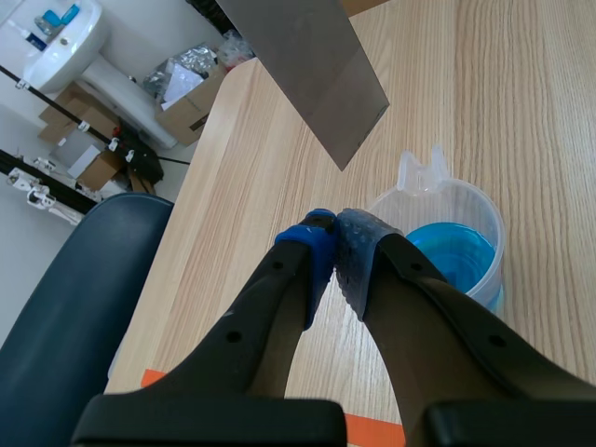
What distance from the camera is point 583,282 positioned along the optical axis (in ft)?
0.81

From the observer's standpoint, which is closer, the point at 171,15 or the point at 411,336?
the point at 411,336

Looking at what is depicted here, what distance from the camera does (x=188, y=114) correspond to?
2006 mm

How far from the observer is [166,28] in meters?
2.03

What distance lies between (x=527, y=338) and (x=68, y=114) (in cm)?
179.3

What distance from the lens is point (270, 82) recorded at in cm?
58.0

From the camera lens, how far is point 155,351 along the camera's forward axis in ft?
1.41

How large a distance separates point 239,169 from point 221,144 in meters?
0.08

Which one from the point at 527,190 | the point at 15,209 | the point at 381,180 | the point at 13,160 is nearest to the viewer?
the point at 527,190

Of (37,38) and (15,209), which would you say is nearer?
(15,209)

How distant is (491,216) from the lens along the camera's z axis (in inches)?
8.53

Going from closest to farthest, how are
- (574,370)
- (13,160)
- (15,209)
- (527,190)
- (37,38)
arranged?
(574,370) → (527,190) → (13,160) → (15,209) → (37,38)

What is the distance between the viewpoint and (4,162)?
140.6 centimetres

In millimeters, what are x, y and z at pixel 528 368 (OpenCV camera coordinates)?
(38, 23, 60)

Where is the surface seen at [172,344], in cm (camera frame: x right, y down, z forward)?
(-14.8, 13.1, 41.9)

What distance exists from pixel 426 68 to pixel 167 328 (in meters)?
0.43

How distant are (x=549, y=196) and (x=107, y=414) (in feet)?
1.07

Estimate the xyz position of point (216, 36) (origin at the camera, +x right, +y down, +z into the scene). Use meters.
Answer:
(-0.499, -1.141, 2.142)

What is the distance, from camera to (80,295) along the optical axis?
508mm

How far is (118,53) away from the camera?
2024 mm

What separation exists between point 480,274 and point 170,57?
2295 millimetres

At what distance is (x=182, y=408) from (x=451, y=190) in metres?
0.23

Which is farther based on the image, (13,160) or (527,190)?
(13,160)
